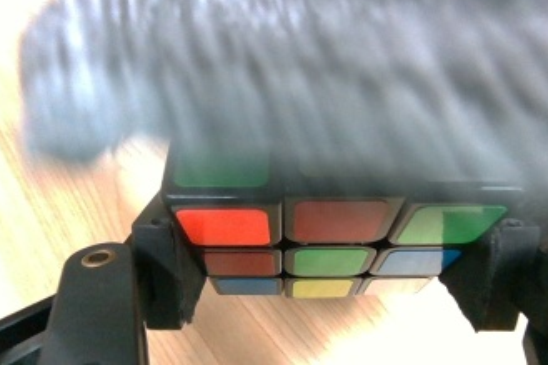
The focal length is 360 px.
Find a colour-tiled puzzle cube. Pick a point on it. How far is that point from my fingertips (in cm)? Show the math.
Where the fingertips would meet: at (315, 186), depth ≈ 11.2 cm
Colour-tiled puzzle cube: at (335, 240), depth ≈ 7.9 cm
Ahead = object depth - fingertip depth = 7.9 - 11.2 = -3.3 cm
Right of the fingertips ≈ 0.2 cm
Down from the fingertips ≈ 1.0 cm
Distance = √(ahead² + right² + down²) = √((-3.3)² + 0.2² + 1.0²) = 3.5 cm
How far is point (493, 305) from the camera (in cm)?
7.5
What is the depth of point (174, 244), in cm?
7.2
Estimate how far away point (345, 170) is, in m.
0.067
